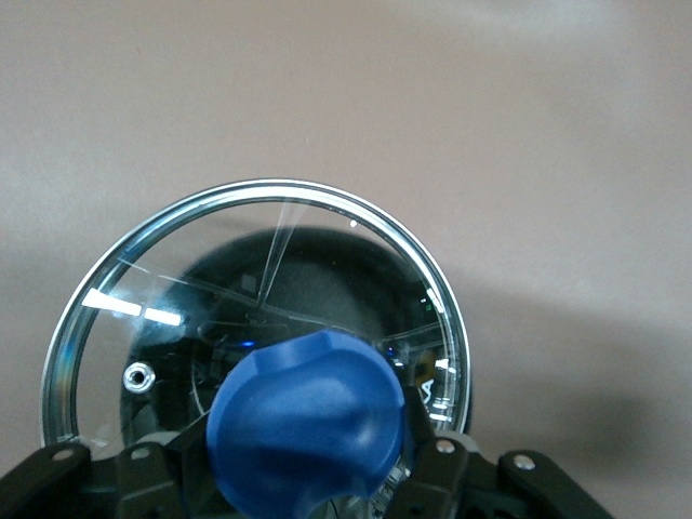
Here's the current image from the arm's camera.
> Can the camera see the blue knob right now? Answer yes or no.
Yes
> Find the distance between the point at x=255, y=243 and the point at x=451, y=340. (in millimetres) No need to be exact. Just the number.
108
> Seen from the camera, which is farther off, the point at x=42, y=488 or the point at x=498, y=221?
point at x=498, y=221
